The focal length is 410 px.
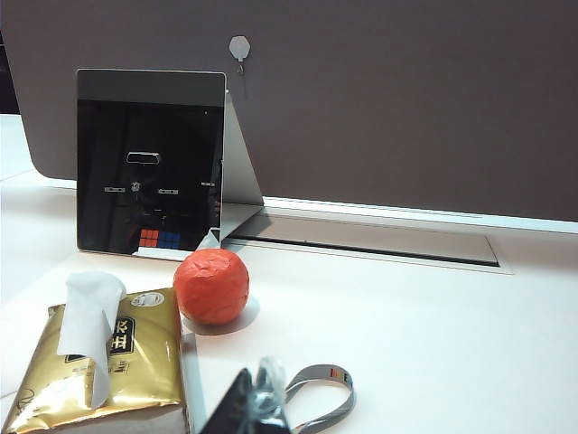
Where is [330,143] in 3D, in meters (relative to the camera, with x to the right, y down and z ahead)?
(0.055, -0.112, 0.635)

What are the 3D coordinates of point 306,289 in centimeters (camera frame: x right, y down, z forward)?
(1.4, 8.4, 46.4)

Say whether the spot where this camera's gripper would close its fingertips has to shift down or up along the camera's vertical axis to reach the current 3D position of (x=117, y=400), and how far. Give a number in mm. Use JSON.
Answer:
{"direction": "down", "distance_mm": 68}

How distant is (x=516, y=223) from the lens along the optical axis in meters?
0.64

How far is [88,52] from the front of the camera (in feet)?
2.14

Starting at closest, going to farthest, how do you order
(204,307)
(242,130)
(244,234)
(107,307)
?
(107,307), (204,307), (244,234), (242,130)

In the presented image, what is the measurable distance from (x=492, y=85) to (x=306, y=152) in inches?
10.83

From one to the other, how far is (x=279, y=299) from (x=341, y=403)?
14.8cm

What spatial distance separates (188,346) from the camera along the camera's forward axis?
0.37m

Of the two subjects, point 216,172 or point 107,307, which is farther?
point 216,172

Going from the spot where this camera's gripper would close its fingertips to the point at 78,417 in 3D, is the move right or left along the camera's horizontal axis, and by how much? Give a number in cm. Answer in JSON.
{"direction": "left", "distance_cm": 10.9}

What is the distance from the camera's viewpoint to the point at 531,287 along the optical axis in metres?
0.48

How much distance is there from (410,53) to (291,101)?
180mm

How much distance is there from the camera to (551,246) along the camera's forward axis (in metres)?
0.57

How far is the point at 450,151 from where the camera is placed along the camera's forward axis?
0.60m

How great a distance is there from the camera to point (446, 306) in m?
0.44

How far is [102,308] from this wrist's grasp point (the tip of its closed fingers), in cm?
21.6

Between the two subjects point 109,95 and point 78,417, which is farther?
point 109,95

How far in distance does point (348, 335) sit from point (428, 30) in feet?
1.35

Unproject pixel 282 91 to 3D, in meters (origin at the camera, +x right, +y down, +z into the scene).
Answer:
(-0.018, -0.186, 0.617)

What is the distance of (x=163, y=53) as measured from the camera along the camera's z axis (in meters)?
0.63

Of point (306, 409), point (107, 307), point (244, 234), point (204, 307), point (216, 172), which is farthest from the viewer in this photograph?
point (244, 234)

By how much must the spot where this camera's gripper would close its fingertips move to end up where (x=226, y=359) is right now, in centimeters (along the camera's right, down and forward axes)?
(-5.0, 8.8, 26.2)

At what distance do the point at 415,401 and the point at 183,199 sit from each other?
0.35 m

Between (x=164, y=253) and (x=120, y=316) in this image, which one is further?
(x=164, y=253)

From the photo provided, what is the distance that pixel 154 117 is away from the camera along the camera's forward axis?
0.51 metres

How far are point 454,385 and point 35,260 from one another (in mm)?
496
